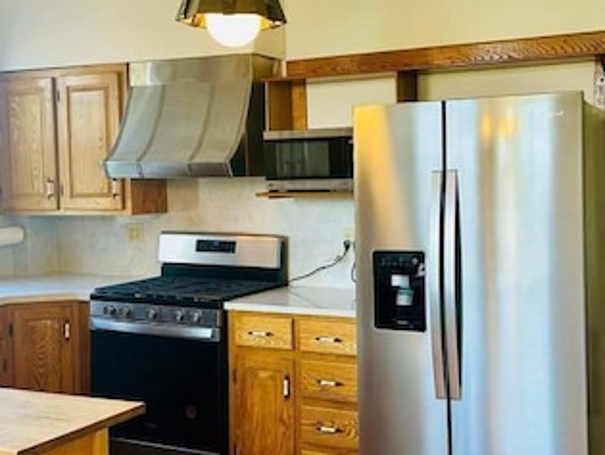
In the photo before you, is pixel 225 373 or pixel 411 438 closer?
pixel 411 438

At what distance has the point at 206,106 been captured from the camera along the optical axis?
13.2ft

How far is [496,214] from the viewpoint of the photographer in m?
2.98

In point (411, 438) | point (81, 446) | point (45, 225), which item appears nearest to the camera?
point (81, 446)

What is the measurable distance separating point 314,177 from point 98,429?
75.9 inches

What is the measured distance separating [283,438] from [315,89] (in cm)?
166

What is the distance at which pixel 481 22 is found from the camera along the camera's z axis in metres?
3.70

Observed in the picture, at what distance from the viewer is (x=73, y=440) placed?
6.64ft

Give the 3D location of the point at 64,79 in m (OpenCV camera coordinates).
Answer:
(-1.25, -0.78, 4.44)

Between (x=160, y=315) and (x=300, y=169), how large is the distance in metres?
0.93

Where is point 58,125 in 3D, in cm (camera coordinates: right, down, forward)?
(-128, -54, 446)

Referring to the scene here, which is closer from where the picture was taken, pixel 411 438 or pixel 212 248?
pixel 411 438

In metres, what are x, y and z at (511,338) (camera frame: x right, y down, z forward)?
(0.75, 0.40, 2.99)

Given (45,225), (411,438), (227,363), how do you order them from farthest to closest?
(45,225), (227,363), (411,438)

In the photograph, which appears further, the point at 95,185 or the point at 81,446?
the point at 95,185

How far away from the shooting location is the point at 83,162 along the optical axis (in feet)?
14.4

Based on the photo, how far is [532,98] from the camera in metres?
2.89

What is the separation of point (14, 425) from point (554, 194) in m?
1.87

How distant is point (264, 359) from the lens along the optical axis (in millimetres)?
3691

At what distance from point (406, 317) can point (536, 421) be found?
59cm

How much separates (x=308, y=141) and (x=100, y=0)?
56.3 inches

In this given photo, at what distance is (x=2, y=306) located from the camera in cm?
395

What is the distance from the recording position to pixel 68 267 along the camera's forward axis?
194 inches
